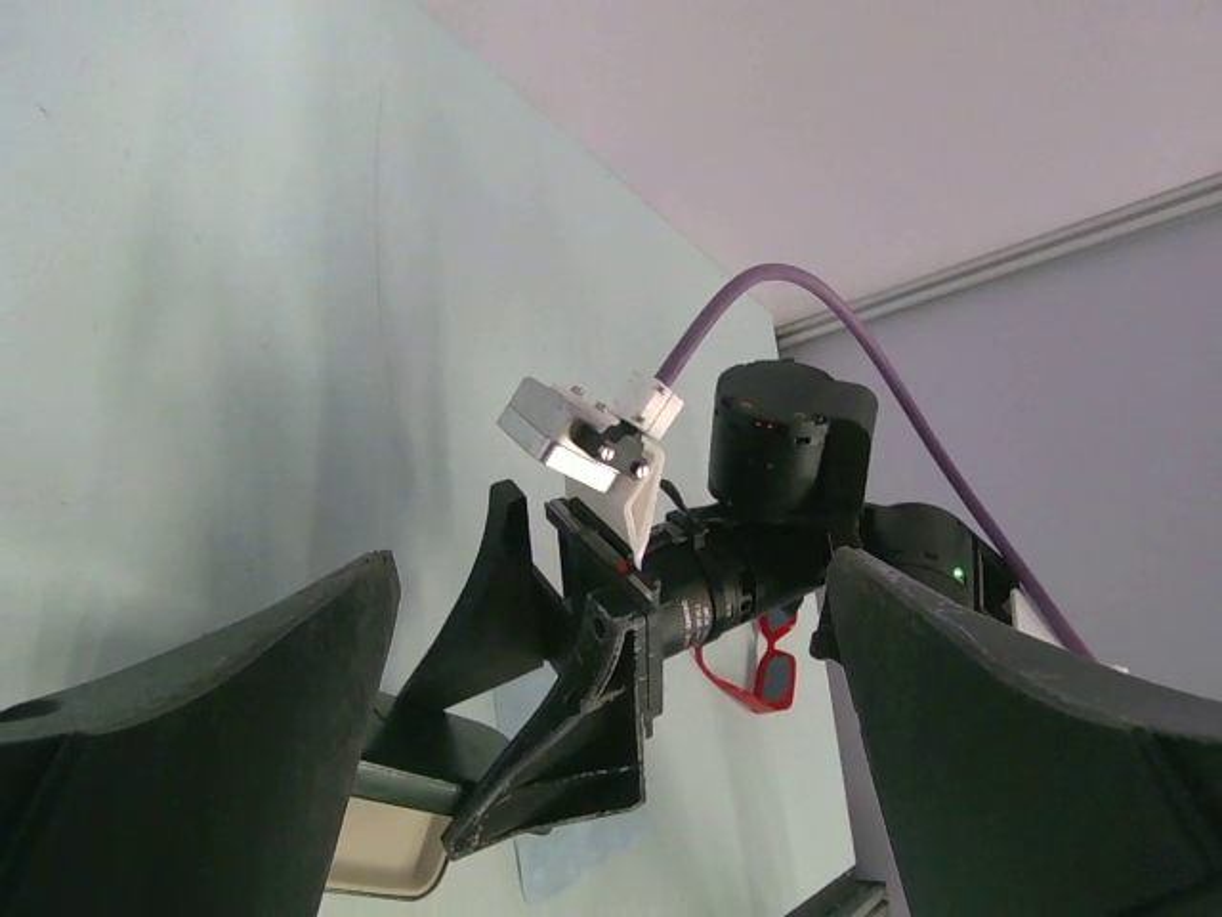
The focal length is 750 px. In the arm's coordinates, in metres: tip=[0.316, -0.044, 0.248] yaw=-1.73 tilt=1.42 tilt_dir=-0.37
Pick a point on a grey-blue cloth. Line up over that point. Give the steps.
Grey-blue cloth: at (554, 860)
Going straight down, the gripper lands at: (97, 672)
Error right in the picture: about 0.278 m
Error up in the picture: about -0.077 m
Picture right, in the arm's axes = (cos(yaw), sin(yaw)) = (cos(-1.73), sin(-1.73)) = (-0.159, -0.987)
Picture up, in the arm's axes = (-sin(yaw), cos(yaw)) = (0.987, -0.159)
Move = error right * picture right + error up * picture up = 0.278 * (-0.159, -0.987) + (-0.077) * (0.987, -0.159) = (-0.120, -0.262) m
Target = tip + move = (0.316, -0.044) + (-0.120, -0.262) = (0.196, -0.306) m
Length of the move = sqrt((-0.120)^2 + (-0.262)^2) = 0.288 m
Lined up before the move (within 0.02 m)? 0.288 >= 0.02, so no
